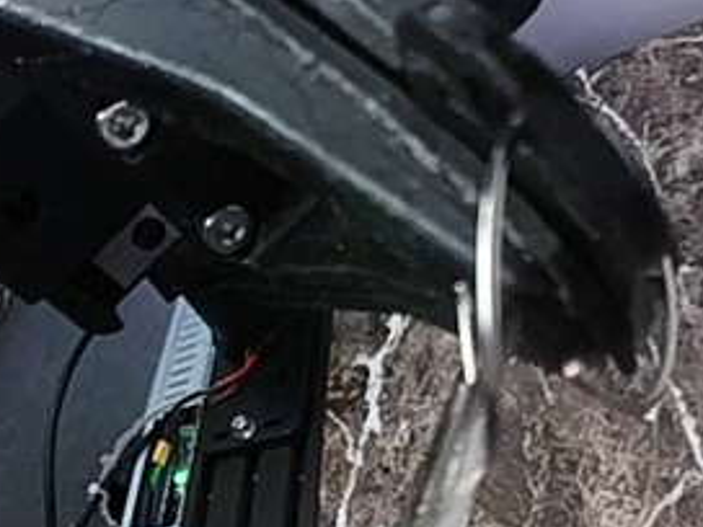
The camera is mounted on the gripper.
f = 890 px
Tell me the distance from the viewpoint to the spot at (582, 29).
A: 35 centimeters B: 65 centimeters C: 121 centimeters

B

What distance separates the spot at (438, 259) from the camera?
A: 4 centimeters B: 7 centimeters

B

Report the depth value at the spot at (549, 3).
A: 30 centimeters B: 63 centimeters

B

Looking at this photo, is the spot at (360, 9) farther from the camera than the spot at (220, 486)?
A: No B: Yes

A

